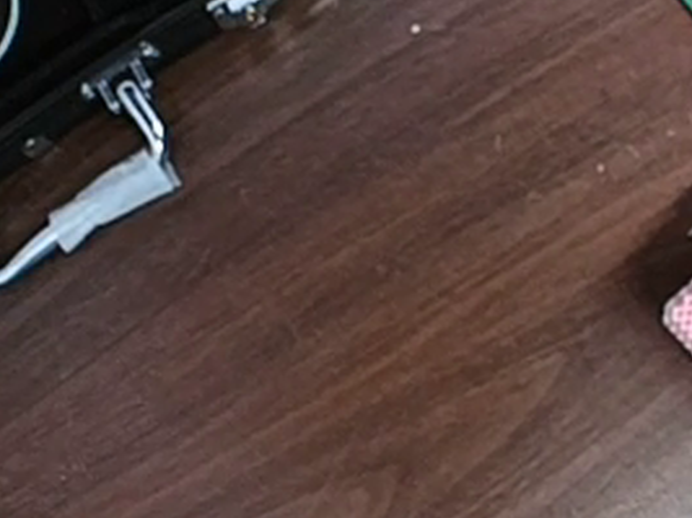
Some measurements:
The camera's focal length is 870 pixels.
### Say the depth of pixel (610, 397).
11.9 in

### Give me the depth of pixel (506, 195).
12.6 in

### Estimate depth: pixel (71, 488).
12.9 in

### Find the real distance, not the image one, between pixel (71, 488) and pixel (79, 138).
5.5 in

